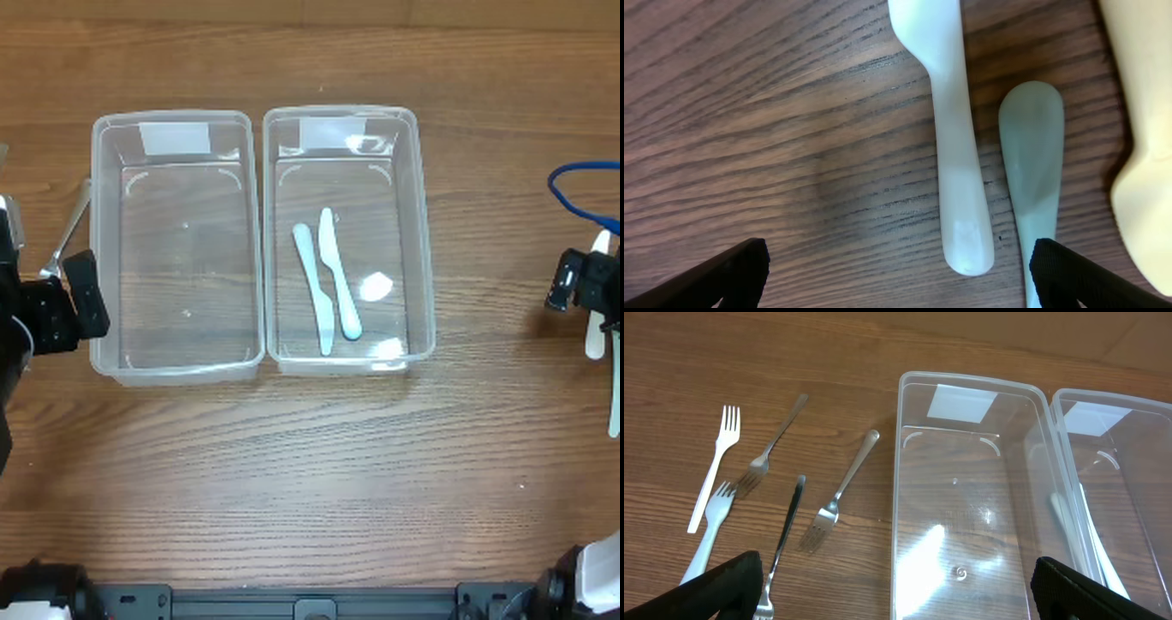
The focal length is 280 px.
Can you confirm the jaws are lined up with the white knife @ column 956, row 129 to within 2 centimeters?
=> No
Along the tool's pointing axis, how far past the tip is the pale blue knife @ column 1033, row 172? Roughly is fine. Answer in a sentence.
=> The gripper's remaining advance to be level with the pale blue knife @ column 1033, row 172 is 2 centimeters.
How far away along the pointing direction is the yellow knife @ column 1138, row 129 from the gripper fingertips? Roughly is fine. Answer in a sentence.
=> Moving straight along its axis, the tool tip reaches the level of the yellow knife @ column 1138, row 129 after 2 centimeters.
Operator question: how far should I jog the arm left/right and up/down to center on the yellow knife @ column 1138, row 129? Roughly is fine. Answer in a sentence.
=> Lining up the fingers on the yellow knife @ column 1138, row 129 means moving them 9 centimeters right and 4 centimeters up.
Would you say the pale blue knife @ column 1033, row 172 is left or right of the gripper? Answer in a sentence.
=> Compared with the jaws, the pale blue knife @ column 1033, row 172 is off to the right.
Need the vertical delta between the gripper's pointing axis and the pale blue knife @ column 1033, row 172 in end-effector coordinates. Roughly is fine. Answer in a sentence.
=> In the gripper's frame, the pale blue knife @ column 1033, row 172 sits relative to its pointing line, up or down, at 2 centimeters up.
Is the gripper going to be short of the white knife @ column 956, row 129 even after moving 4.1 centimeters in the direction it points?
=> No
